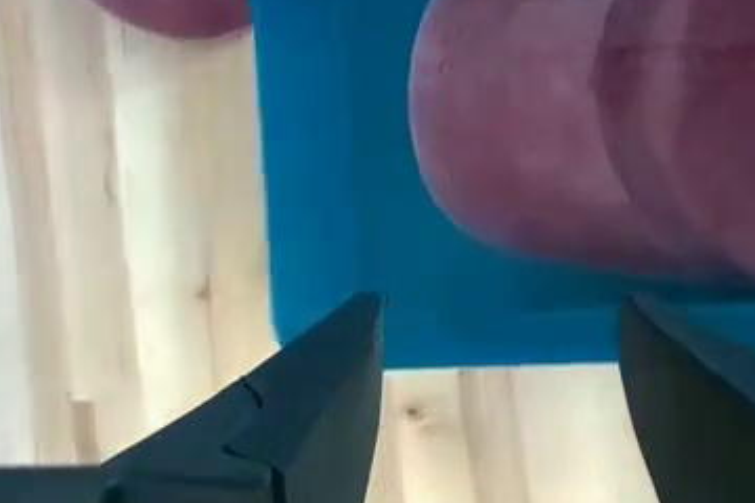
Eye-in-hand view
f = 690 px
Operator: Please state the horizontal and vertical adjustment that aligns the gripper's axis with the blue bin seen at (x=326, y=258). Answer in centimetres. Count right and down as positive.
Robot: [-6.4, 6.6]
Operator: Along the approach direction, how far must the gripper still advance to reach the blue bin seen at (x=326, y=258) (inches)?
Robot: 6.9
